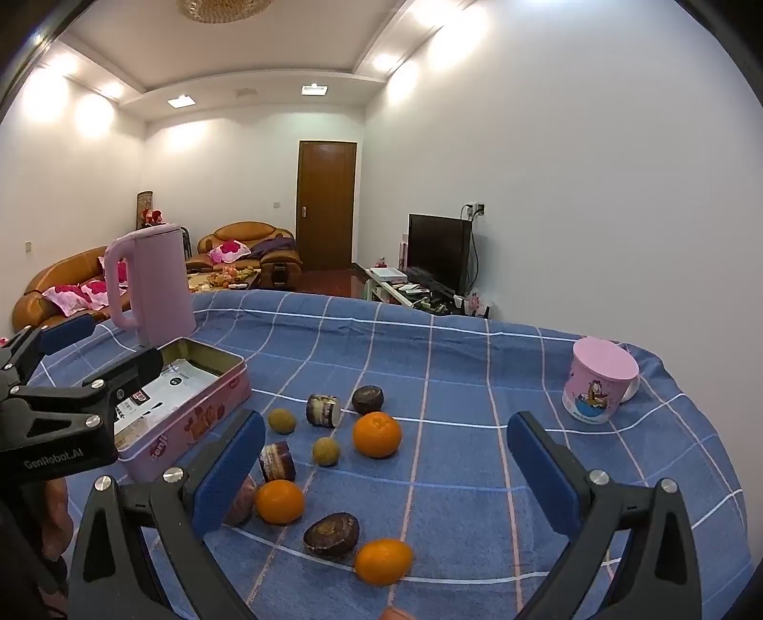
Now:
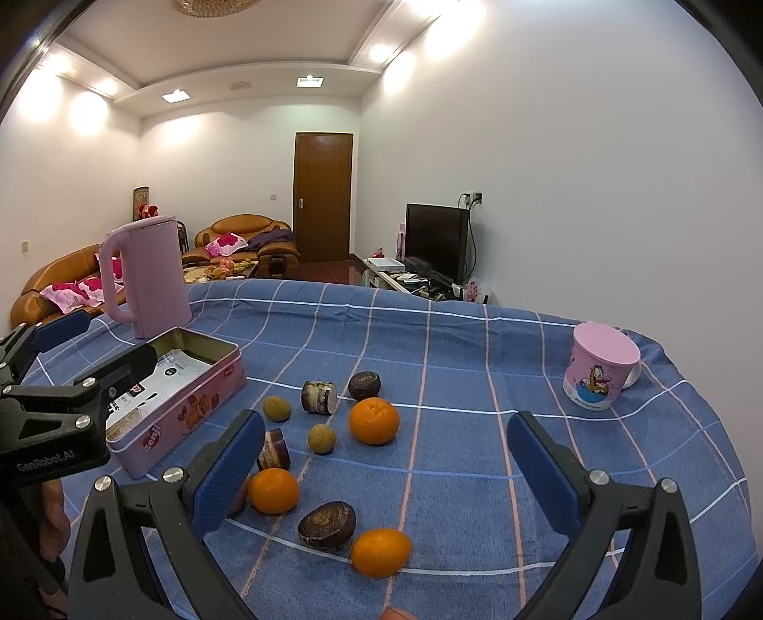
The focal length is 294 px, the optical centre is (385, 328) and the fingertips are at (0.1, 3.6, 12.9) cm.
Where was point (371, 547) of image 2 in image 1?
[374, 555]
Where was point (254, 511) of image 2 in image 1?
[260, 520]
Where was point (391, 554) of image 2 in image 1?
[393, 562]
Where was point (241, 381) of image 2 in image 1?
[246, 393]
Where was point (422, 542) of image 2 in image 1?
[423, 552]
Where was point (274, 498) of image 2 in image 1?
[280, 508]
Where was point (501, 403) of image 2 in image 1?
[501, 417]
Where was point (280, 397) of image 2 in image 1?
[285, 409]
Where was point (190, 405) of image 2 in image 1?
[197, 416]
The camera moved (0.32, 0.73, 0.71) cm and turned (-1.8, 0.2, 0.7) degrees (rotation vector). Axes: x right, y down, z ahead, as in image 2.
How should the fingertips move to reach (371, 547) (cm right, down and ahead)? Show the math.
In image 1: (374, 555)
Lens distortion: too large to triangulate
Estimated depth ≈ 14.1 cm
Right of the camera ≈ -0.8 cm
Down from the camera ≈ 13.2 cm
From the fingertips = (right, down, depth) − fingertips = (-0.8, 13.2, 14.1) − (0.1, 3.6, 12.9) = (-0.9, 9.6, 1.2) cm
If I closed now, would that point be between the fingertips? no
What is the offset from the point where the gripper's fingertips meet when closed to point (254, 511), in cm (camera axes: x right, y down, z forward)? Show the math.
In image 1: (260, 520)
Lens distortion: significant, but it mostly cancels in the depth
Corrected for the turn = (260, 520) rotated by (1.8, -0.2, -0.7) degrees = (264, 509)
Parallax in x = 264 − 254 = 10 px
Pixels from centre = 264 − 385 = -121 px
Depth = (focal length × move right − pixels from centre × move ahead) / parallax = (294 × 0.32 − (-121) × 0.71) / 10 = (94.08 − (-85.91)) / 10 = 179.99 / 10 = 18.0 cm
Right of the camera ≈ -10.2 cm
Down from the camera ≈ 14.4 cm
From the fingertips = (right, down, depth) − fingertips = (-10.2, 14.4, 18.0) − (0.1, 3.6, 12.9) = (-10.3, 10.8, 5.1) cm
If I closed now, would that point be between the fingertips? no
